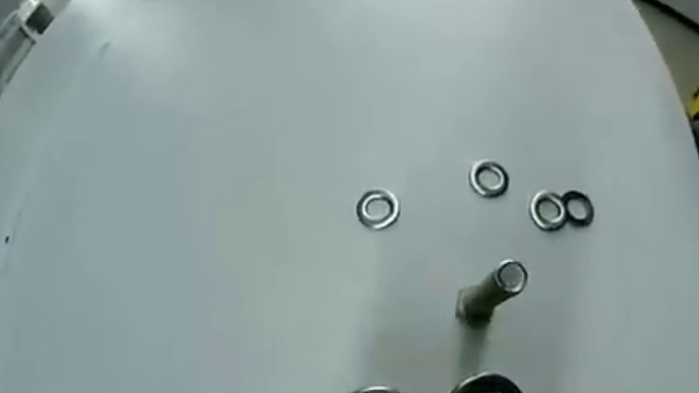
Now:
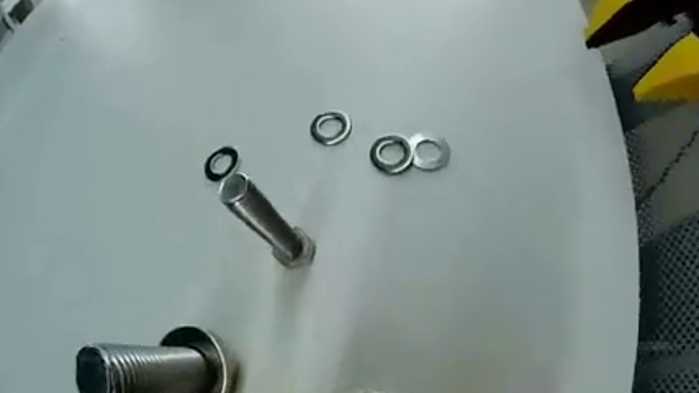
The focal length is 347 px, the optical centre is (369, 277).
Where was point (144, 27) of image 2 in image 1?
[221, 35]
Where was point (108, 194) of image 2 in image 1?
[220, 230]
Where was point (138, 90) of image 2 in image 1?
[235, 109]
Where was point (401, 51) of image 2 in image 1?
[533, 100]
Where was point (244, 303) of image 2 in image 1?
[421, 360]
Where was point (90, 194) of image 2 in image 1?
[191, 227]
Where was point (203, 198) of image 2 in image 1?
[359, 247]
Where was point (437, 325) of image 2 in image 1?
[589, 370]
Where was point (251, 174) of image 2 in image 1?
[412, 224]
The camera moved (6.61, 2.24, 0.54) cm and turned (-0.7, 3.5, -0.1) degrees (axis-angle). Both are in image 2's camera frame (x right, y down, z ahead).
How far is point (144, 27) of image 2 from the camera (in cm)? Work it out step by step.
Same point in image 1: (221, 35)
Lens distortion: too large to triangulate
Depth by eye ≈ 19.6 cm
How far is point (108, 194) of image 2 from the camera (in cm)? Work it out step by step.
Same point in image 1: (220, 230)
Lens distortion: too large to triangulate
Depth by eye ≈ 15.8 cm
